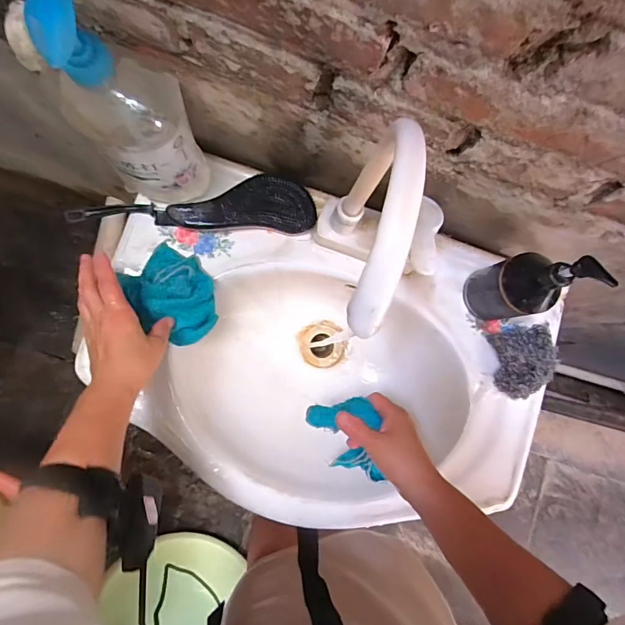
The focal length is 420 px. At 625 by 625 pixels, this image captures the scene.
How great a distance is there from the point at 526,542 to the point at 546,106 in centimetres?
142.3

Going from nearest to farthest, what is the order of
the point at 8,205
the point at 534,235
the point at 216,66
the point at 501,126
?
the point at 501,126 → the point at 216,66 → the point at 534,235 → the point at 8,205

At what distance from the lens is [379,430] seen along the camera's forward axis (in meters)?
0.455

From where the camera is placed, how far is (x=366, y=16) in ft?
0.908

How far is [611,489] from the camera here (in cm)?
137.4

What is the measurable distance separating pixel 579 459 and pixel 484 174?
4.213 ft

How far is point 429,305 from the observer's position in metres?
0.572

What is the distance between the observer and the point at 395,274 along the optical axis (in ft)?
0.860

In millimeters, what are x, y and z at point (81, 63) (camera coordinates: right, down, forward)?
(-174, -188, 318)

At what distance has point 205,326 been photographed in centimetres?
52.2

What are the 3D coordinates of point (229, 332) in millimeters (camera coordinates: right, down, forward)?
(-118, 28, 600)

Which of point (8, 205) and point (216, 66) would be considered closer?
point (216, 66)

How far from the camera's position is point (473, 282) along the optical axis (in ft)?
1.849

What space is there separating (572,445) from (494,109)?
1329mm

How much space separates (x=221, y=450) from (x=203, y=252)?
0.838ft

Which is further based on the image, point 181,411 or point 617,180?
point 181,411

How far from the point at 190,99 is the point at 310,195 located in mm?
183

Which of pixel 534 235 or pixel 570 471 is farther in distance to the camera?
pixel 570 471

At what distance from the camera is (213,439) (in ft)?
1.805

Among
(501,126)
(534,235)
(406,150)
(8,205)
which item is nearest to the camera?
(406,150)

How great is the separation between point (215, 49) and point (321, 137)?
0.127 metres

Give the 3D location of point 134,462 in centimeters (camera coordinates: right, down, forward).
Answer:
(-49.4, 41.5, 117.7)

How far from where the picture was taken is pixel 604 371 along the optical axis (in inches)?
49.68
